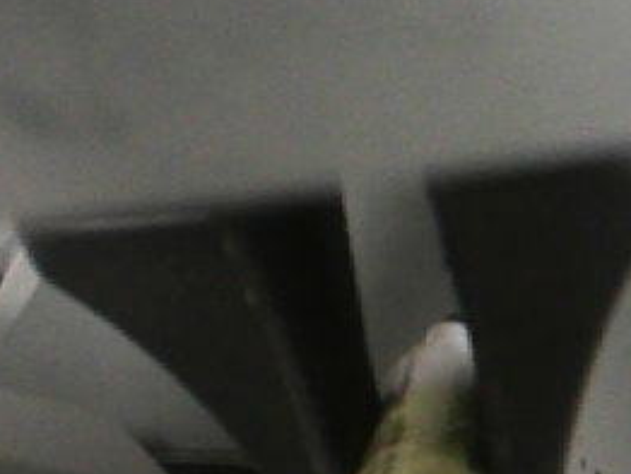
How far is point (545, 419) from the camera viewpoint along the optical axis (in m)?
0.117

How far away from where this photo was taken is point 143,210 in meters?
0.104

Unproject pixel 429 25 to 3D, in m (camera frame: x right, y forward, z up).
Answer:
(0.005, 0.050, 0.009)

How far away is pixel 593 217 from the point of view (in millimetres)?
100

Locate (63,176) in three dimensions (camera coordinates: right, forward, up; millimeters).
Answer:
(-12, 57, 3)

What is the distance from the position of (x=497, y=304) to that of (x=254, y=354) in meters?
0.025

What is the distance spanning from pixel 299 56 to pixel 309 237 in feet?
0.236

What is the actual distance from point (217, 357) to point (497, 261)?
3.0 centimetres

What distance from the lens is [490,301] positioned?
0.351 ft

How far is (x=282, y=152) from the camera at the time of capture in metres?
0.056

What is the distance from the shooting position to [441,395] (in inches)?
5.56

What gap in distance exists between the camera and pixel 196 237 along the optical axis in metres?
0.106

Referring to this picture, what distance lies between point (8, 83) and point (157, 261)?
0.055 metres

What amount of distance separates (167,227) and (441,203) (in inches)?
0.95

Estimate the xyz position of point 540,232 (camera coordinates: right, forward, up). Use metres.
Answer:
(0.020, 0.101, 0.000)

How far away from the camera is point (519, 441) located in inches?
4.71

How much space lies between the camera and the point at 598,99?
0.052 metres
